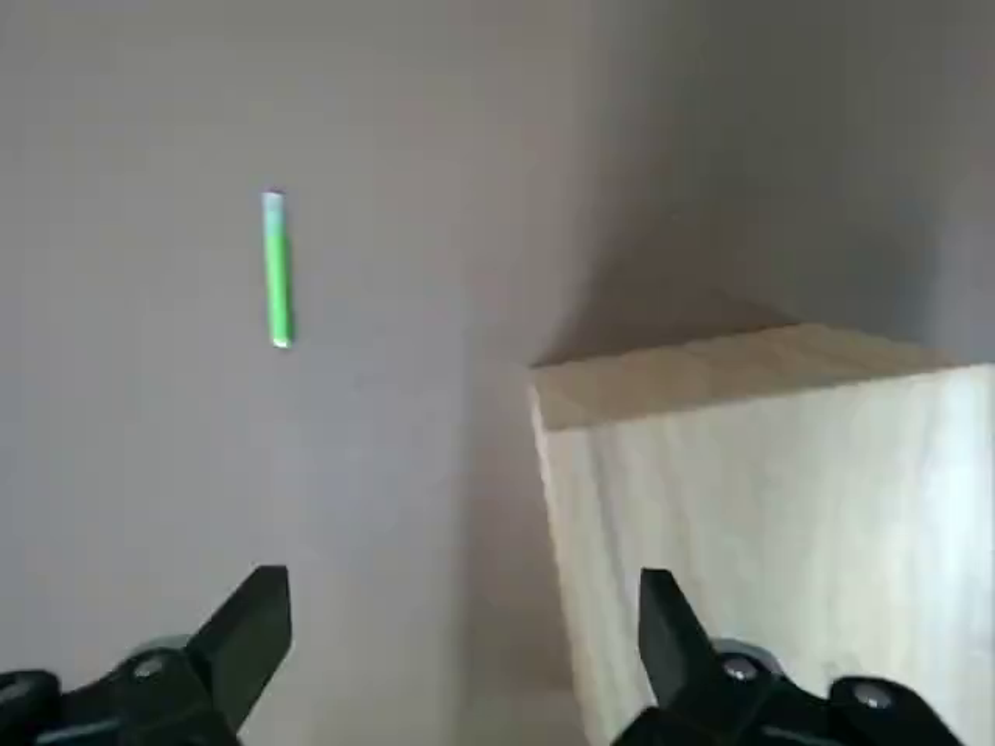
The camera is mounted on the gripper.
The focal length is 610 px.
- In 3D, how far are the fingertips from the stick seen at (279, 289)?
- 0.441 metres
